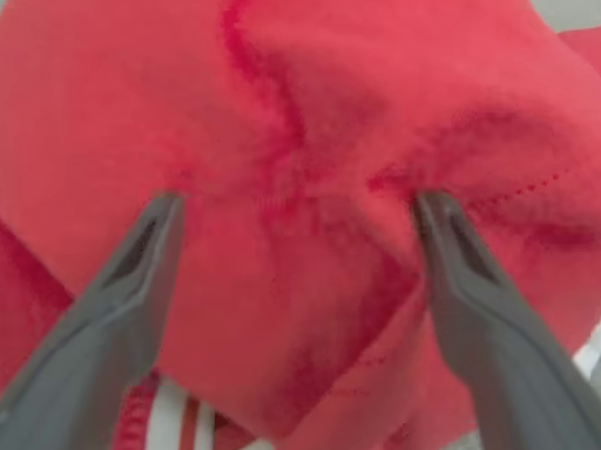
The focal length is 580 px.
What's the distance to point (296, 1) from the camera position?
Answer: I'd estimate 114 mm.
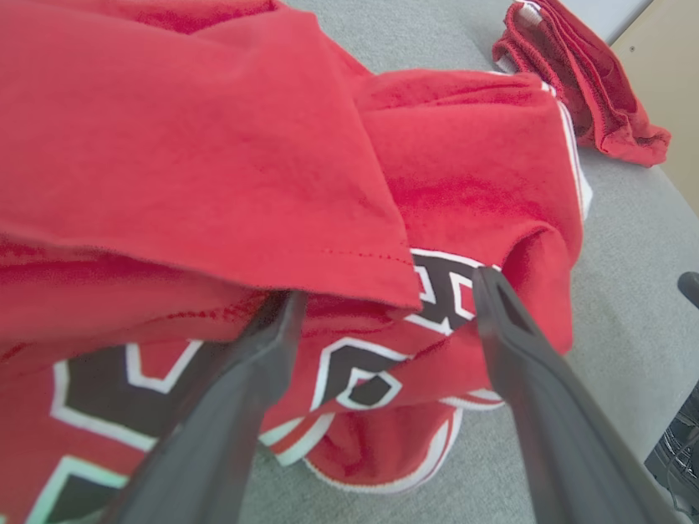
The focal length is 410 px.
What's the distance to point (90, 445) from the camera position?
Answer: I'd estimate 85 mm.
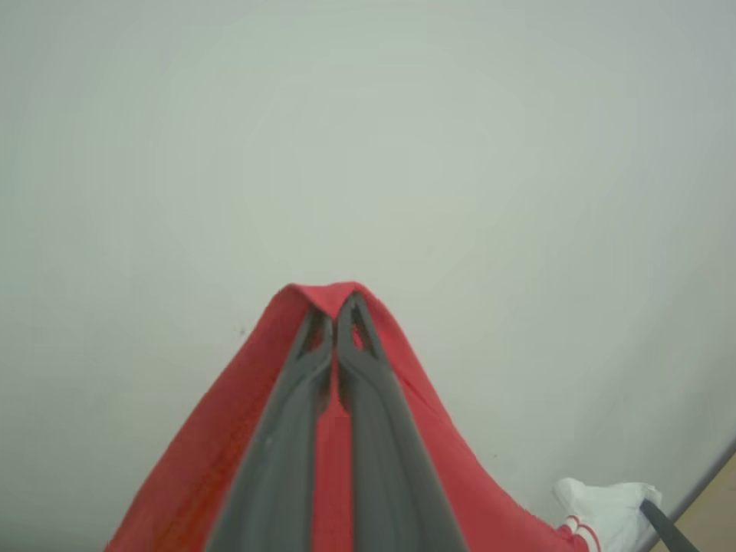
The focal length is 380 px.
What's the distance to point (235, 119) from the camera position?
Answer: I'd estimate 319 mm.
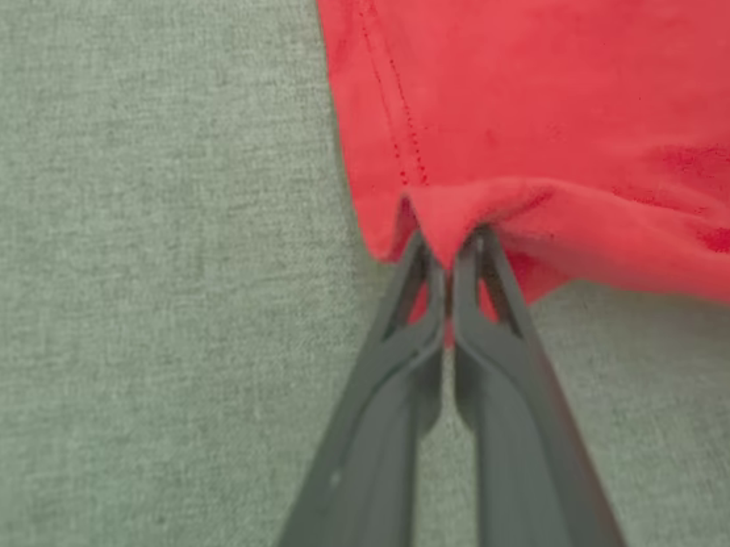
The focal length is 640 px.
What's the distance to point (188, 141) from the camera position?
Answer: I'd estimate 167 mm.
